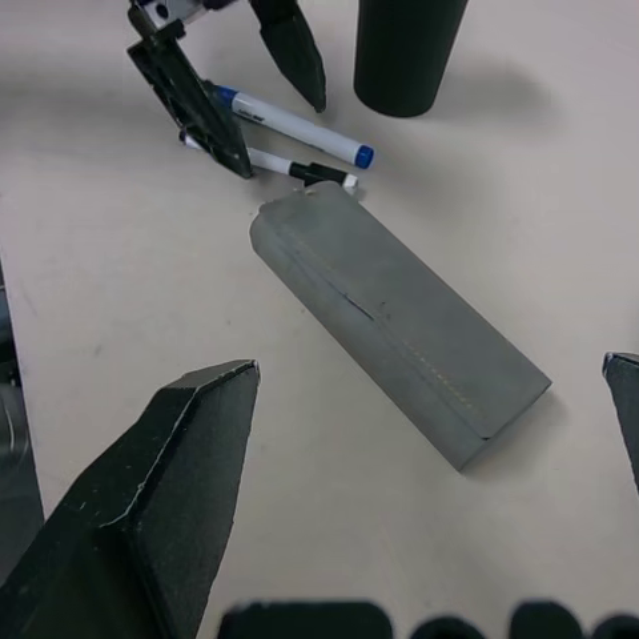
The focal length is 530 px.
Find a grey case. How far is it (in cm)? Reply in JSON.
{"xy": [459, 380], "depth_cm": 21.7}
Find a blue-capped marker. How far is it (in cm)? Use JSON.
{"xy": [246, 107], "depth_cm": 31.0}
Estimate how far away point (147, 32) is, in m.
0.233
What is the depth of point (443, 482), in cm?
21.6
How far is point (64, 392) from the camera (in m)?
0.216
